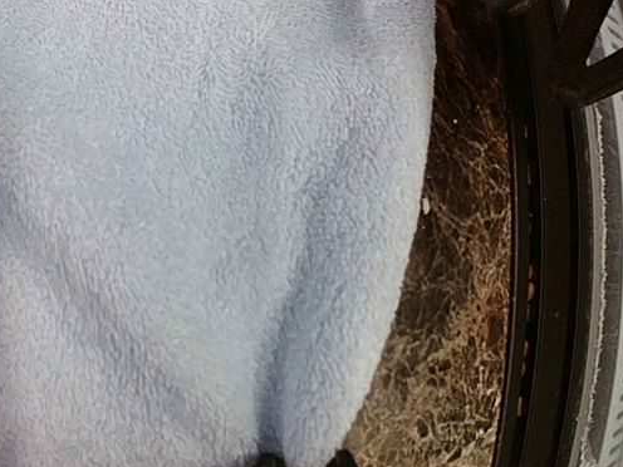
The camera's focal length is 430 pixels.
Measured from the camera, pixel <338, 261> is 3.9 in away.
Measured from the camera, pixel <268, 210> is 4.0 in away.
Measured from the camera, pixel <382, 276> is 3.9 in away.
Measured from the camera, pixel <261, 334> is 3.9 in away.
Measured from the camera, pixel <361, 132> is 4.1 in away.
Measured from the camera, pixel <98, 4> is 3.4 in away.
